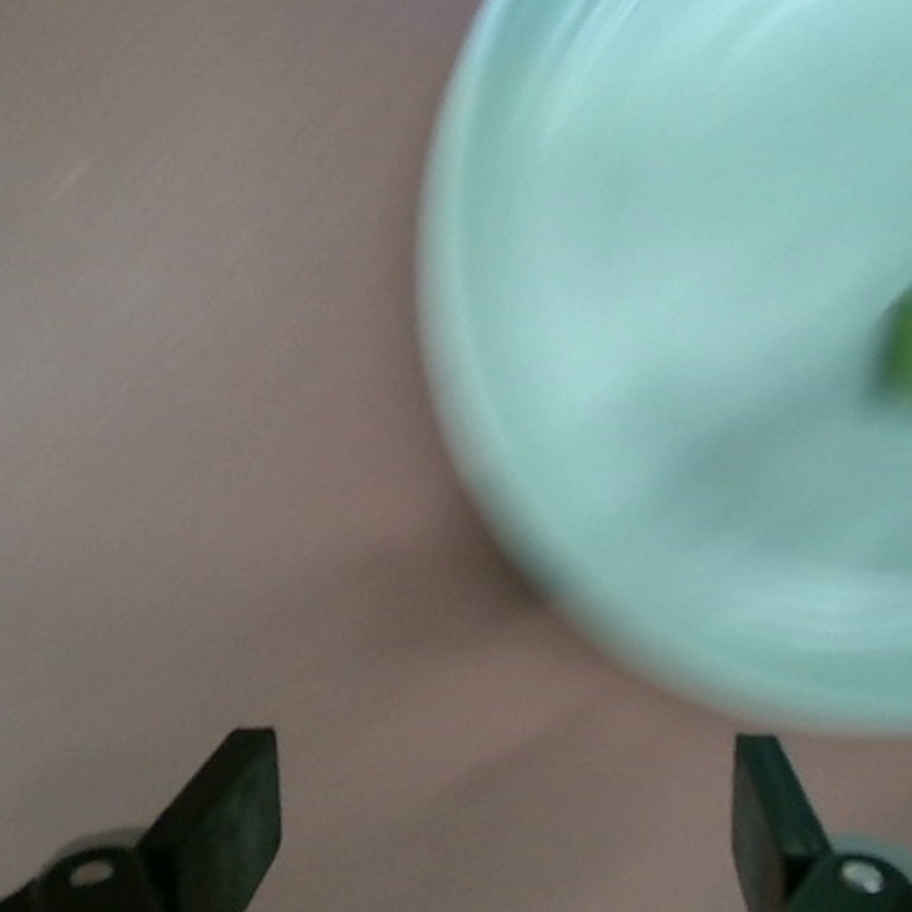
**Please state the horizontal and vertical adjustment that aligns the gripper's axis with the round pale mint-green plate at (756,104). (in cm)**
4.9 cm to the right and 12.4 cm up.

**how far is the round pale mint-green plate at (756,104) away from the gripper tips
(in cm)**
13.8 cm.

